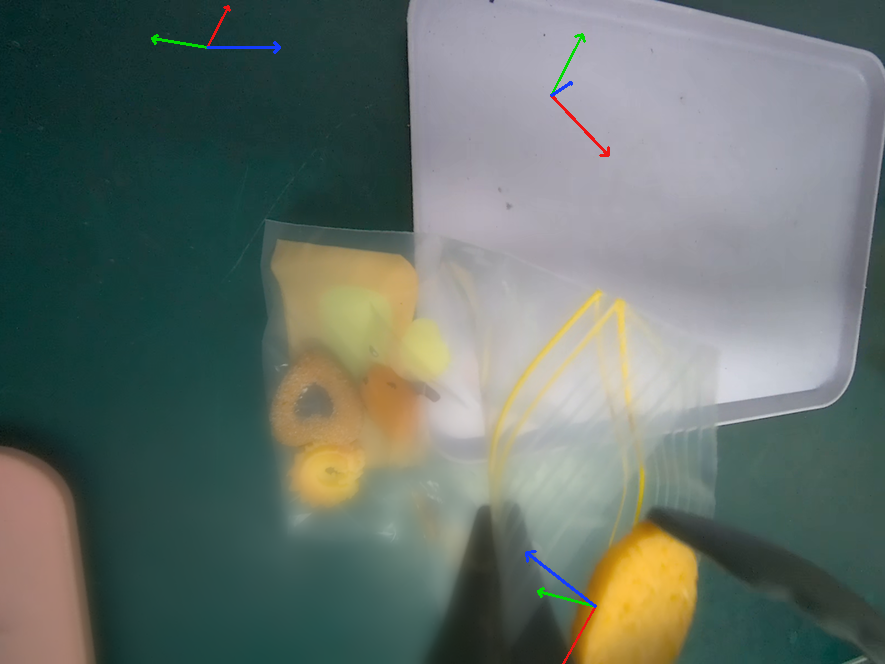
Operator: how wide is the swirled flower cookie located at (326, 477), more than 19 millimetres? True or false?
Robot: true
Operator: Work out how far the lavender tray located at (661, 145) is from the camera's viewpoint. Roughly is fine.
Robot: 257 millimetres
